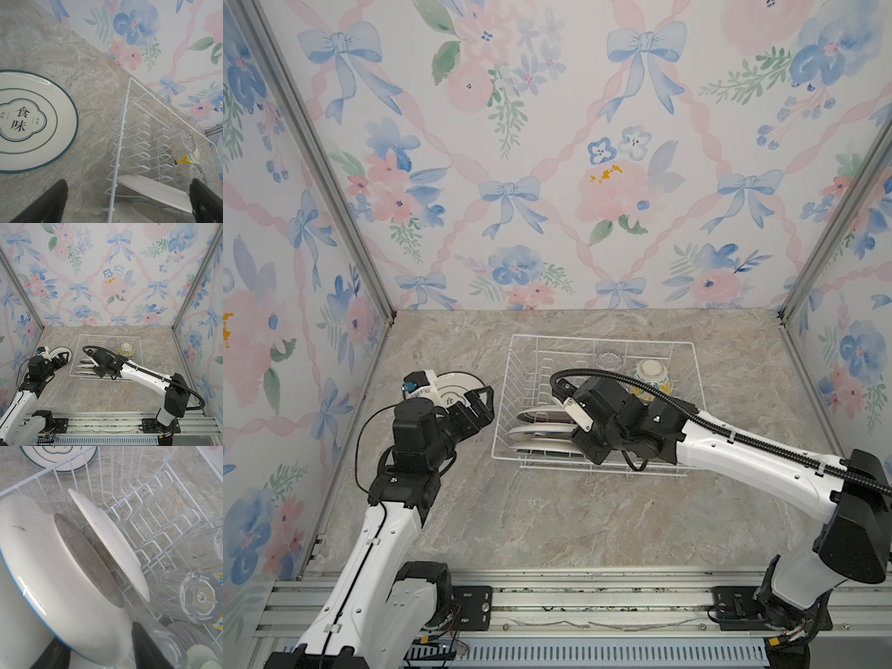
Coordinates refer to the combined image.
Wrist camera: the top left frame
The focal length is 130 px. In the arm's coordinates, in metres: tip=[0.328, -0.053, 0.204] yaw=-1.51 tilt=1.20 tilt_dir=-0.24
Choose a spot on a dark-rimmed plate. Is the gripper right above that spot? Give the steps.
Dark-rimmed plate: pixel (15, 120)
Going straight down, the gripper lands at: (58, 201)
Gap right in the image ~ -0.106 m
Gap up in the image ~ 0.110 m
Image right, in the arm's axes = (cos(yaw), sin(yaw)) = (cos(-1.51), sin(-1.51)) = (0.061, -0.998)
Image up, in the arm's axes = (-sin(yaw), cos(yaw)) = (0.998, 0.061)
Move = gap right * image right + gap up * image up = -0.106 * (0.061, -0.998) + 0.110 * (0.998, 0.061) = (0.103, 0.112) m
Target = tip + move = (0.328, -0.053) + (0.103, 0.112) = (0.431, 0.059) m
Distance to move = sqrt(0.103**2 + 0.112**2) = 0.152 m
Lined up (within 0.02 m)? 0.152 >= 0.02, so no
